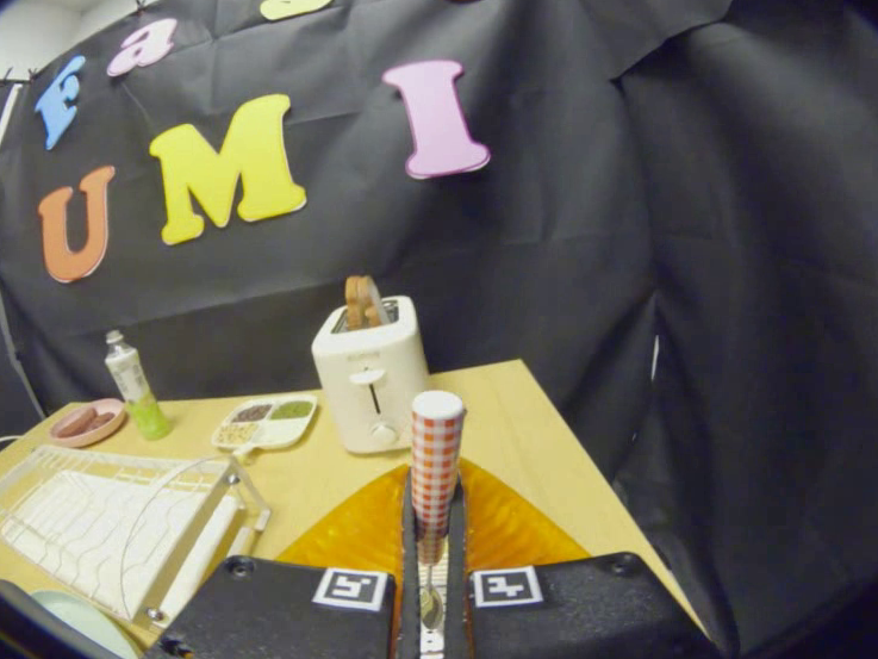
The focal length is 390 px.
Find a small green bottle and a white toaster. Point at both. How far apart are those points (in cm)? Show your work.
Small green bottle: at (124, 367), depth: about 47.2 cm
White toaster: at (373, 373), depth: about 41.4 cm
Gap in the image plane: about 44.8 cm
Depth gap = 47.2 - 41.4 = 5.8 cm
Total distance = sqrt(gap in the image plane^2 + depth gap^2) = sqrt(44.8^2 + 5.8^2) = 45.2 cm
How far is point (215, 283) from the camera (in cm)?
71.6
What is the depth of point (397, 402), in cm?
43.4
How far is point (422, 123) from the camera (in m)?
0.692
